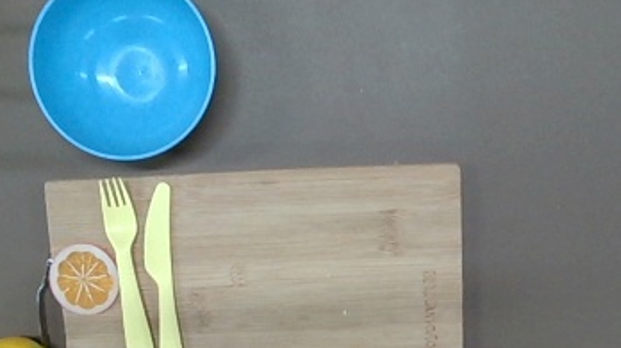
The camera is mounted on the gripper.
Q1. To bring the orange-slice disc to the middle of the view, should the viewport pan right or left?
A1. Left.

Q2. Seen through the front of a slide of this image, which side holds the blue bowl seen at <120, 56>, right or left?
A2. Left.

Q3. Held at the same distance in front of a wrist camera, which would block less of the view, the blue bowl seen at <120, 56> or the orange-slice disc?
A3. The orange-slice disc.

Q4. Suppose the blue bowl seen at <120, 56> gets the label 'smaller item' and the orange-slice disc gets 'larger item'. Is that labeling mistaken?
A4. Yes.

